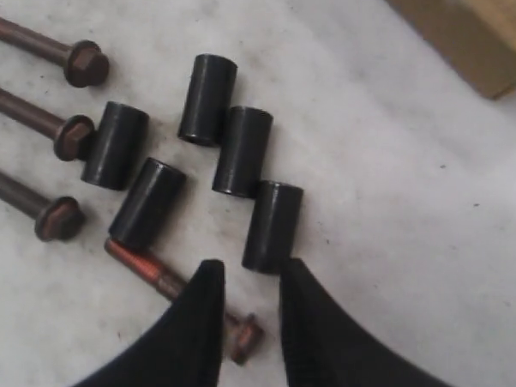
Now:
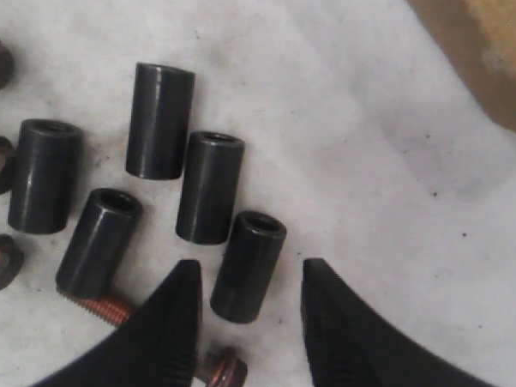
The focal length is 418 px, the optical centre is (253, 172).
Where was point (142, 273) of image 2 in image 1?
[180, 240]
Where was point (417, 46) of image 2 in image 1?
[410, 47]
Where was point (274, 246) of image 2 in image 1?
[297, 198]
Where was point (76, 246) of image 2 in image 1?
[131, 198]
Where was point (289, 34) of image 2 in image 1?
[309, 44]
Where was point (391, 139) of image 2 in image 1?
[398, 119]
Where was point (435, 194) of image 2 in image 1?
[442, 166]
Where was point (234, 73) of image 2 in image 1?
[267, 72]
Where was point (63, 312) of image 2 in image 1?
[108, 280]
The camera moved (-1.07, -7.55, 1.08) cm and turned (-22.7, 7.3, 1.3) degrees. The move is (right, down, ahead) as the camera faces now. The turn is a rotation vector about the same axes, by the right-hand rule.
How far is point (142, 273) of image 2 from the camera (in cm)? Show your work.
Same point in image 1: (180, 240)
Lens distortion: small
With the camera's turn undone = (180, 240) rotated by (22.7, -7.3, -1.3) degrees = (121, 74)
Parallax in y = 74 - 273 = -199 px
Pixels from centre = 74 - 172 = -98 px
Depth = (focal length * move down - pixels from centre * move ahead) / parallax = (418 * (-7.55) - (-98) * 1.08) / (-199) = (-3155.9 - (-105.84)) / (-199) = -3050.06 / (-199) = 15.3 cm
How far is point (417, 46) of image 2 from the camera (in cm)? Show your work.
Same point in image 1: (410, 47)
Lens distortion: small
With the camera's turn undone = (410, 47) rotated by (22.7, -7.3, -1.3) degrees = (374, -163)
Parallax in y = -163 - 46 = -209 px
Pixels from centre = -163 - 172 = -335 px
Depth = (focal length * move down - pixels from centre * move ahead) / parallax = (418 * (-7.55) - (-335) * 1.08) / (-209) = (-3155.9 - (-361.8)) / (-209) = -2794.1 / (-209) = 13.4 cm
